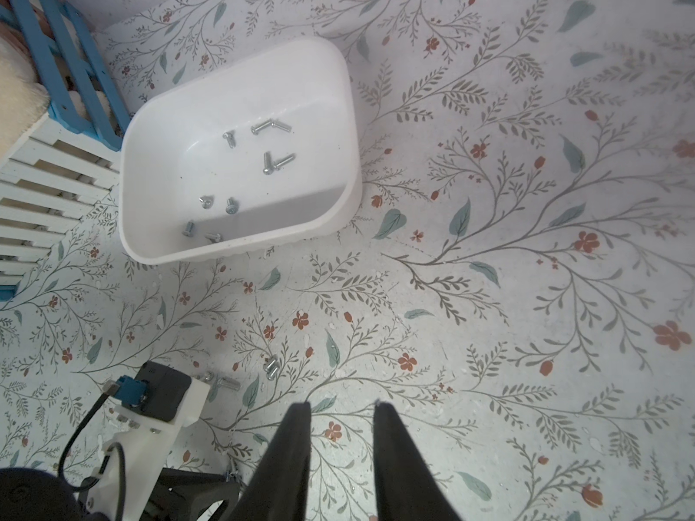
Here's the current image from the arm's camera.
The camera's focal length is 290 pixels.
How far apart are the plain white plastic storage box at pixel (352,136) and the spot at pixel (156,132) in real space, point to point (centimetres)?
Just about 23.5 cm.
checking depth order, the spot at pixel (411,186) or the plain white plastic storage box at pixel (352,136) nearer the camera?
I'd say the plain white plastic storage box at pixel (352,136).
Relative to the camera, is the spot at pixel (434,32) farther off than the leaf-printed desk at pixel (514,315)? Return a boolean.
true
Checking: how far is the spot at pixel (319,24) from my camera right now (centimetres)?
32.7 cm from the camera.
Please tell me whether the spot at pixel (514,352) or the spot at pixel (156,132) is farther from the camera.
My answer is the spot at pixel (156,132).
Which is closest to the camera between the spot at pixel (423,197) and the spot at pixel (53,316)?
I'd say the spot at pixel (423,197).
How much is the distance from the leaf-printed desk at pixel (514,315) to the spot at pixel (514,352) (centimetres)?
Estimated: 2.7 cm.
